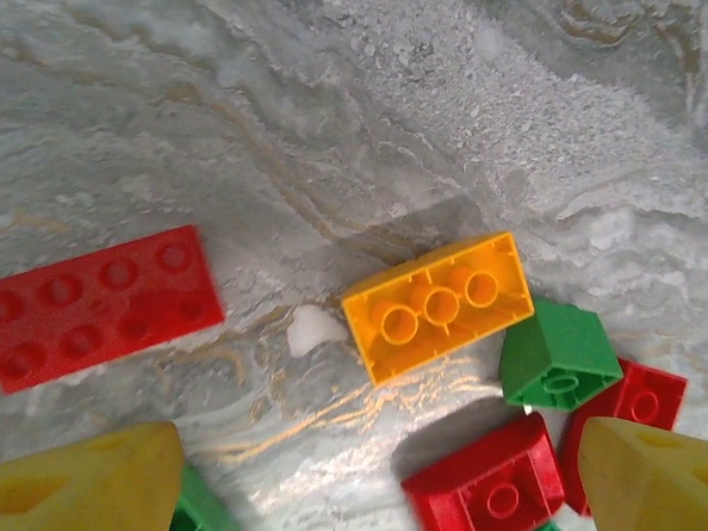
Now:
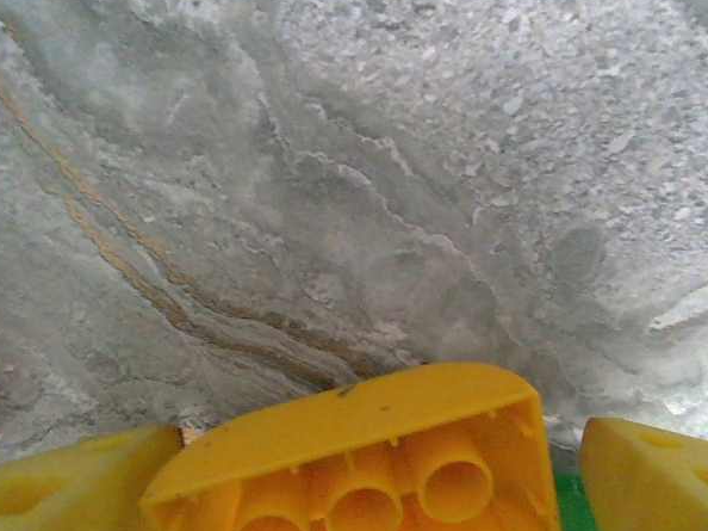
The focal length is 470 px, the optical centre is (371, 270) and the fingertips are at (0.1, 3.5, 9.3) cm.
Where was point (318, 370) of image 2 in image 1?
[397, 255]
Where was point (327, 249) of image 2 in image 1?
[396, 190]
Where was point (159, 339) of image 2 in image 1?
[316, 245]
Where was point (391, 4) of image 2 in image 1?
[415, 71]
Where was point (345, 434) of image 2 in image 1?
[426, 262]
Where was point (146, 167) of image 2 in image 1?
[307, 154]
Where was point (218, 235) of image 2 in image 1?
[344, 186]
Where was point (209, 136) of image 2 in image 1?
[337, 137]
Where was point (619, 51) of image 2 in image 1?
[518, 85]
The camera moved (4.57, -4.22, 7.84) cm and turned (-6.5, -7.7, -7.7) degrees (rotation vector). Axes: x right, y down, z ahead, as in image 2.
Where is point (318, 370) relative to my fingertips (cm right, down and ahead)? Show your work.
In image 1: (397, 255)
Lens distortion: small
Without the rotation = (397, 255) rotated by (6.5, 7.7, 7.7) degrees = (467, 209)
Parallax in y = 209 − 370 = -161 px
Pixels from centre = 209 − 270 = -61 px
Depth = (focal length × move down − pixels from centre × move ahead) / parallax = (470 × (-4.22) − (-61) × 7.84) / (-161) = (-1983.4 − (-478.24)) / (-161) = -1505.16 / (-161) = 9.3 cm
Right of the camera = (x − centre x) × depth / focal length = (318 − 371) × 9.3 / 470 = -1.0 cm
Down from the camera = (y − centre y) × depth / focal length = (370 − 270) × 9.3 / 470 = 2.0 cm
From the fingertips = (right, down, depth) − fingertips = (-1.0, 2.0, 9.3) − (0.1, 3.5, 9.3) = (-1.1, -1.5, 0.0) cm
If I closed now, would that point be between the fingertips? maybe
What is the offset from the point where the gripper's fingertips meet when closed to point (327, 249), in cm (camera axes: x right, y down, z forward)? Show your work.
In image 1: (396, 190)
Lens distortion: small
Without the rotation = (396, 190) rotated by (6.5, 7.7, 7.7) degrees = (476, 141)
Parallax in x = 476 − 327 = 149 px
Pixels from centre = 476 − 371 = 105 px
Depth = (focal length × move right − pixels from centre × move ahead) / parallax = (470 × 4.57 − 105 × 7.84) / 149 = (2147.9 − 823.2) / 149 = 1324.7 / 149 = 8.9 cm
Right of the camera = (x − centre x) × depth / focal length = (327 − 371) × 8.9 / 470 = -0.8 cm
Down from the camera = (y − centre y) × depth / focal length = (249 − 270) × 8.9 / 470 = -0.4 cm
From the fingertips = (right, down, depth) − fingertips = (-0.8, -0.4, 8.9) − (0.1, 3.5, 9.3) = (-0.9, -3.9, -0.4) cm
If I closed now, would that point be between the fingertips? no
